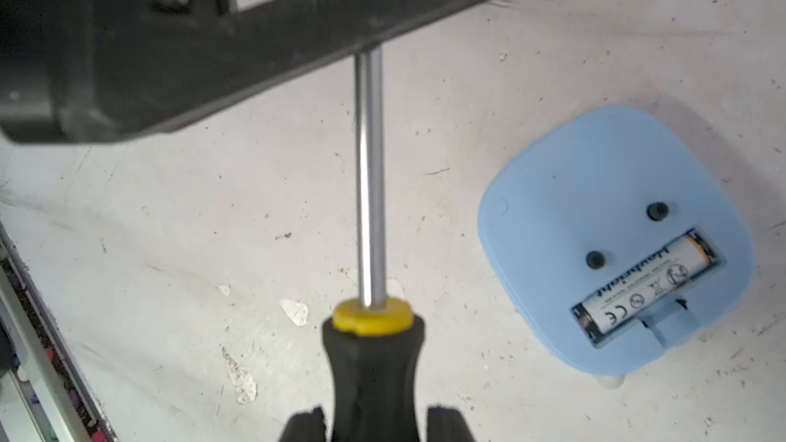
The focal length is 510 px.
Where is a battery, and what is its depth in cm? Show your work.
Location: (661, 276)
Endpoints: (581, 327), (708, 243)
Span in pixels = √((708 - 581)² + (327 - 243)²) = 152 px
Real span ≈ 5.6 cm
Distance = focal length · real span / span in pixels = 510 · 5.6 / 152 = 18.8 cm
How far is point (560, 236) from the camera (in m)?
0.208
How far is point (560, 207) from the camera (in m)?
0.210
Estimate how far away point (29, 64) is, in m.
0.066
